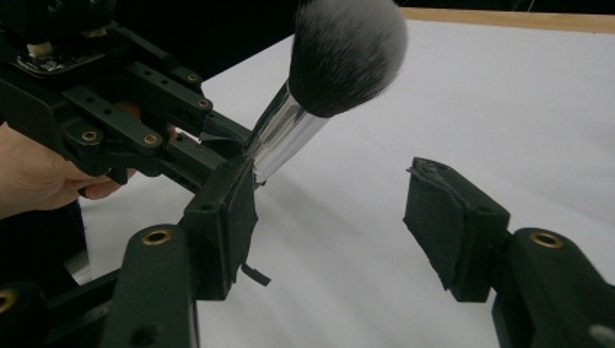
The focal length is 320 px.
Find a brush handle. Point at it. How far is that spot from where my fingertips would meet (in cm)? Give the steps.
Where the fingertips would meet: at (331, 192), depth: about 11.2 cm
Brush handle: at (287, 126), depth: about 11.5 cm
Forward = object depth - fingertip depth = 11.5 - 11.2 = 0.3 cm
Right of the fingertips: about -1.6 cm
Down from the fingertips: about -2.4 cm
Straight-line distance = sqrt(forward^2 + right^2 + down^2) = sqrt(0.3^2 + (-1.6)^2 + (-2.4)^2) = 2.9 cm
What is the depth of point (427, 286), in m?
0.171
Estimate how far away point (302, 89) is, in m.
0.099
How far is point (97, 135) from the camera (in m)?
0.126
